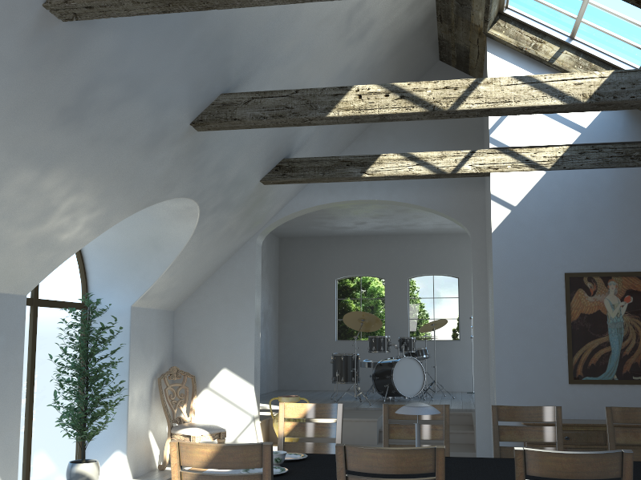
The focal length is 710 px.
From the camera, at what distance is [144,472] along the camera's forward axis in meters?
7.79

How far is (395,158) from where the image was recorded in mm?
7198

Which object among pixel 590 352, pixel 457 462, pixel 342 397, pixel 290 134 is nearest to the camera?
pixel 457 462

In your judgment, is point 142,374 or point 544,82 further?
point 142,374

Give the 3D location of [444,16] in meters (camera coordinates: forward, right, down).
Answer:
(7.30, 1.26, -2.29)

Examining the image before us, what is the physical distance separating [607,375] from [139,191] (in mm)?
4503

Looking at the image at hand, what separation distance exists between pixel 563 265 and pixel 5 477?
5133mm

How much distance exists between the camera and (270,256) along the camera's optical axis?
13323mm

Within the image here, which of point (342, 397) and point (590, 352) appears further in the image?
point (342, 397)

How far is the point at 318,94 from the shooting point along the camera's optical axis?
5.35 meters

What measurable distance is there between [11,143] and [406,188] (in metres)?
5.05

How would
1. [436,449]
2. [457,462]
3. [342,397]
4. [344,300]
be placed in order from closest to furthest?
1. [436,449]
2. [457,462]
3. [342,397]
4. [344,300]

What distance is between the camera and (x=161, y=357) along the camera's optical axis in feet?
27.3

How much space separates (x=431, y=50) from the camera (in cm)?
807

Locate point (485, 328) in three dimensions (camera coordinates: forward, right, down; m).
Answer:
(8.01, 1.88, 1.00)

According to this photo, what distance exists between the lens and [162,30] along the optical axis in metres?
4.41

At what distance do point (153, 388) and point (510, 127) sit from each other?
15.8 ft

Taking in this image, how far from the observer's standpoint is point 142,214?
7.06 metres

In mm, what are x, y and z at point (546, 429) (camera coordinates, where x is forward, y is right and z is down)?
(4707, 1521, 1278)

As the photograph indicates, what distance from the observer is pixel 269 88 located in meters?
5.99

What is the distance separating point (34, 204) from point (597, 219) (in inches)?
194

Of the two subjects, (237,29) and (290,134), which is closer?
(237,29)

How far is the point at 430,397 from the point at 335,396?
1750mm
